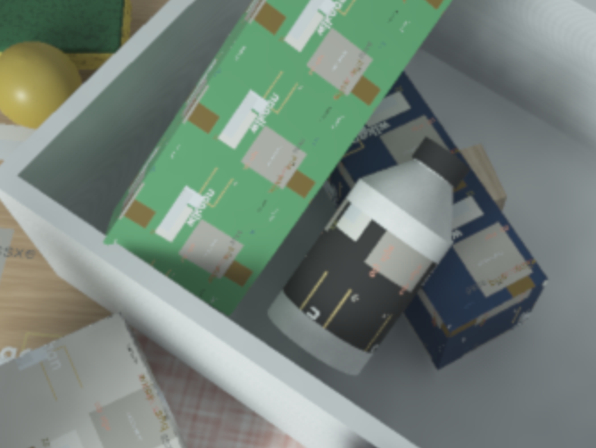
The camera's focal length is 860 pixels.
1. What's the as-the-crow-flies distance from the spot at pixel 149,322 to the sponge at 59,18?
around 25.2 cm
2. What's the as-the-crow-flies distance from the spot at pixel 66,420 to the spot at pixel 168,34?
around 22.5 cm
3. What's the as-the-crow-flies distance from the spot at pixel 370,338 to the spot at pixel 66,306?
around 21.8 cm
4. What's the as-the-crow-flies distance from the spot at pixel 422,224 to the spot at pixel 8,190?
around 21.4 cm
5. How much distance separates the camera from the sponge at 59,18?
around 64.3 cm
